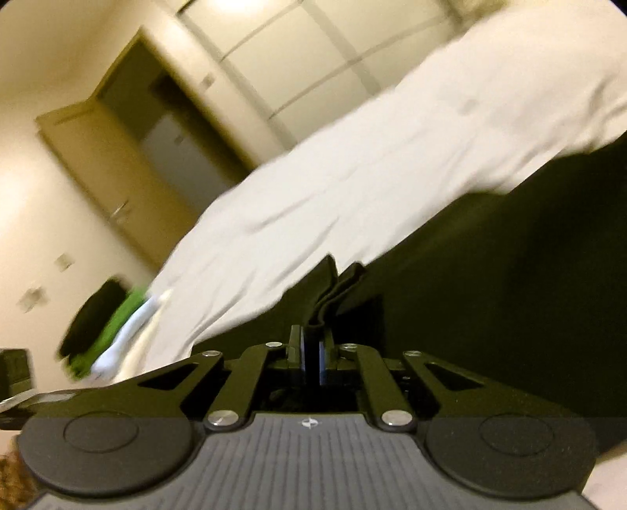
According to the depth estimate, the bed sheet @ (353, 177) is 0.50 m from the camera.
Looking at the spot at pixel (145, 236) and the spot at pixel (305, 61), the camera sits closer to the spot at pixel (305, 61).
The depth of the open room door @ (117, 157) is 2.11 m.
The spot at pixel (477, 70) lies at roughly 0.36 m from the camera.
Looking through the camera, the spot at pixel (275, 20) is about 1.57 m away.
